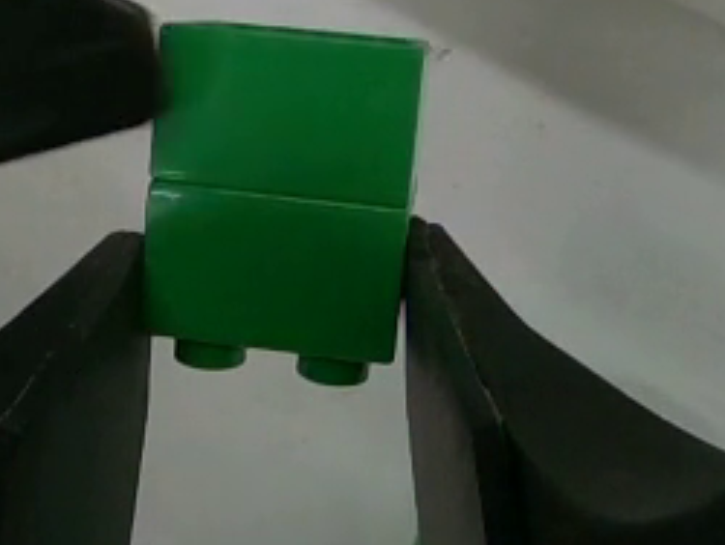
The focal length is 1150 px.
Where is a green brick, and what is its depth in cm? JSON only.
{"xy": [291, 111], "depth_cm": 13.3}
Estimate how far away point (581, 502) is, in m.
0.057
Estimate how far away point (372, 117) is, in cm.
13.2
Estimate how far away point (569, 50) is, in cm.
28.1
